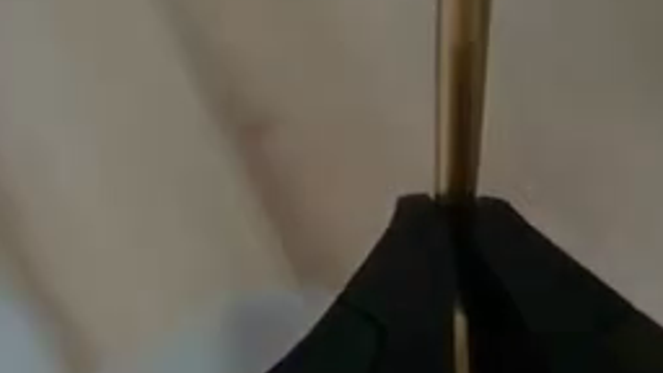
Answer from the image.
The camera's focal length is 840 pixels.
Q: Work out whether the point at (622, 45) or the point at (369, 239) is the more distant one.
[A] the point at (622, 45)
[B] the point at (369, 239)
A: B
Q: Is the point at (586, 117) set back farther from the camera than the point at (216, 138)?
[A] Yes
[B] No
A: B
Q: Camera-to-point at (268, 107) range?
[A] 589 millimeters
[B] 345 millimeters
[C] 202 millimeters
A: C
Q: How far does the point at (622, 45) sit from the point at (216, 138)?
[A] 49 millimeters
[B] 99 millimeters
[C] 24 millimeters
[D] 12 millimeters
A: B
Q: Is the point at (148, 107) nearer to the point the photo was taken from than the point at (519, 60)?
[A] Yes
[B] No
A: B
